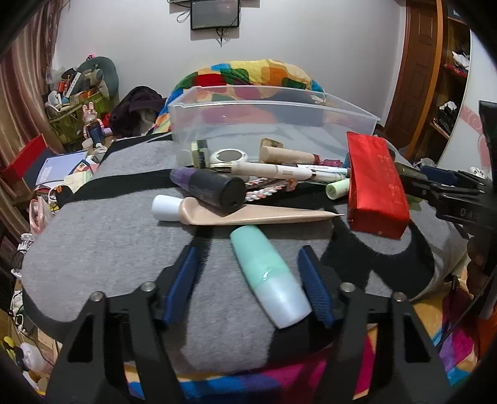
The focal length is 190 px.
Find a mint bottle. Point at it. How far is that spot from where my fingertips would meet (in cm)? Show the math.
Where the fingertips would meet: at (248, 250), depth ≈ 13.1 cm
Mint bottle: at (269, 273), depth ≈ 9.9 cm
Ahead = object depth - fingertip depth = 9.9 - 13.1 = -3.2 cm
Right of the fingertips ≈ 1.1 cm
Down from the fingertips ≈ 0.5 cm
Total distance = √(ahead² + right² + down²) = √((-3.2)² + 1.1² + 0.5²) = 3.4 cm
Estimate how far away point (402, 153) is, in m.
1.366
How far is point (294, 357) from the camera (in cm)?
7.5
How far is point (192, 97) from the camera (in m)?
0.251
